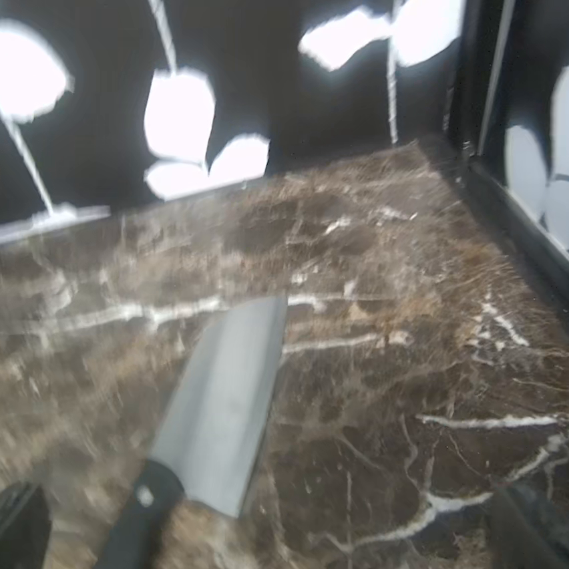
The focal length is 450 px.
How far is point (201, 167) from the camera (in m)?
0.45
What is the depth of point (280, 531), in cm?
22.7
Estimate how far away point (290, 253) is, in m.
0.35
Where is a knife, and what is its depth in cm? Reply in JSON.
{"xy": [198, 465], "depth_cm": 25.2}
